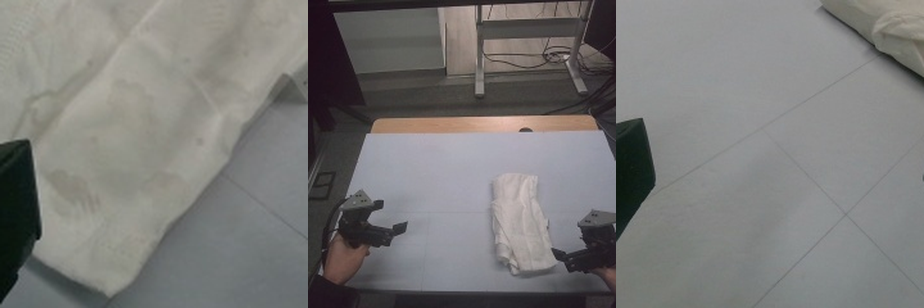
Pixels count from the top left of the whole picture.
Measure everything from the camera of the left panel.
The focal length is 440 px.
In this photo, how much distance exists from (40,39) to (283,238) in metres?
0.115

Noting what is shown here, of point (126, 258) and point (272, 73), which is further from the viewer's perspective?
point (272, 73)

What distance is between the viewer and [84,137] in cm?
16.2

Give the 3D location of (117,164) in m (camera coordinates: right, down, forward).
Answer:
(-0.013, 0.004, 0.160)

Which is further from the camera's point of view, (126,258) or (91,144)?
(91,144)

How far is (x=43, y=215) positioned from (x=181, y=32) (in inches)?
3.25

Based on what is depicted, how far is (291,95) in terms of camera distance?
175 mm

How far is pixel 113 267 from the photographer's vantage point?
5.49 inches

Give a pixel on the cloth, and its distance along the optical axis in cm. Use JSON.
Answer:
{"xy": [156, 65], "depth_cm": 16.3}

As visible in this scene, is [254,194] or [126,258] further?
[254,194]

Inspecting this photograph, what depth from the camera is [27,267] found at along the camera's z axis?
167 mm

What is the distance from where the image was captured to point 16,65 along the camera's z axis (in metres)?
0.162

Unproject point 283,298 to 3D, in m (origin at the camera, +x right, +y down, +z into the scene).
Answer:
(0.045, 0.051, 0.149)

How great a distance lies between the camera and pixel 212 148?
0.158 m

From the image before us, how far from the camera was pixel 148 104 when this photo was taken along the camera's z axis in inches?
6.40

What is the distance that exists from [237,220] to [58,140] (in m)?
0.071

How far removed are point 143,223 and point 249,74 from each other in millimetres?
73

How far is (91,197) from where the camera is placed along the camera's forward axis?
0.518 ft
